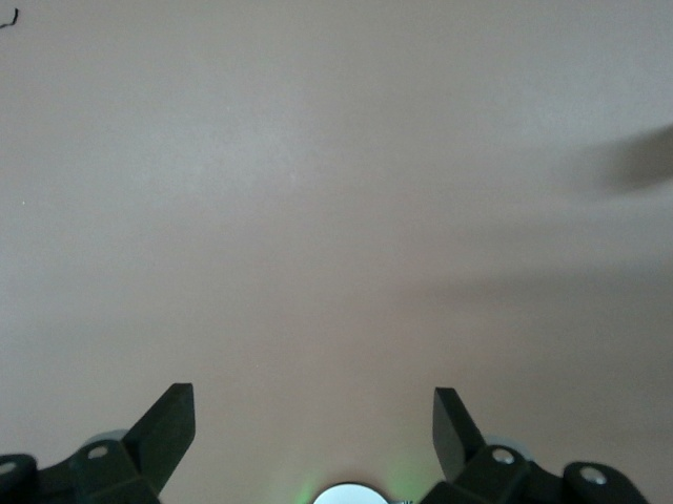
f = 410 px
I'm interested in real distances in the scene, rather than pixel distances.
Q: How far apart, point to point, are point (x=409, y=76) and point (x=291, y=163)?
A: 8.3 inches
Q: Compute the depth of point (x=589, y=219) in camera coordinates.
A: 23.6 inches
Q: Say the depth of point (x=411, y=391).
A: 26.2 inches
Q: Calculate the distance from point (x=589, y=219) to point (x=445, y=196).
A: 8.5 inches
Q: In this picture, how far from the camera is point (x=445, y=196)?
A: 23.9 inches
